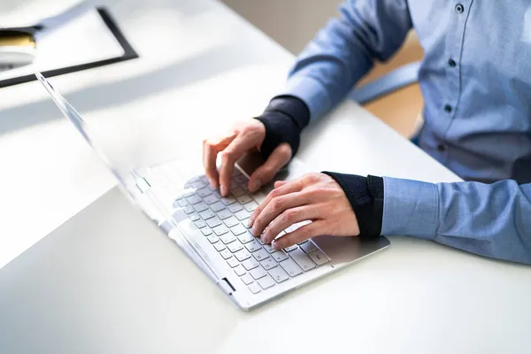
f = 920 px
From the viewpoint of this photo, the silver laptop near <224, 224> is 126 cm away.
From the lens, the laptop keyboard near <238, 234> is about 124 cm away.
